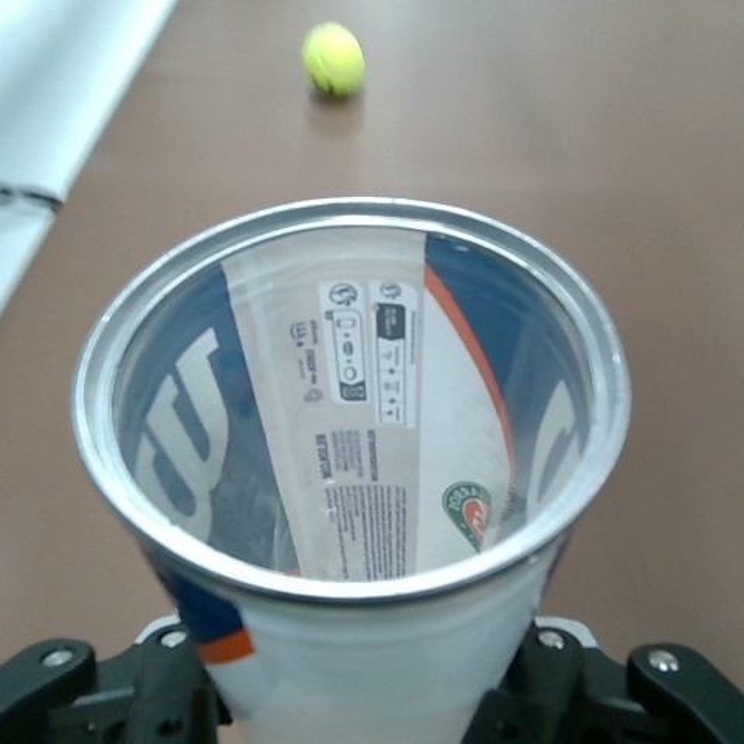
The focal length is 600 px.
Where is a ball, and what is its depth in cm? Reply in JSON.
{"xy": [334, 58], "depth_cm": 64.7}
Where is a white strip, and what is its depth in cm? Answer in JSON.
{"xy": [6, 126], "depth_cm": 63.6}
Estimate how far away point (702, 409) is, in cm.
43.5
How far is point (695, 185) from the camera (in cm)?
59.5
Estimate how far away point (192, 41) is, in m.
0.77
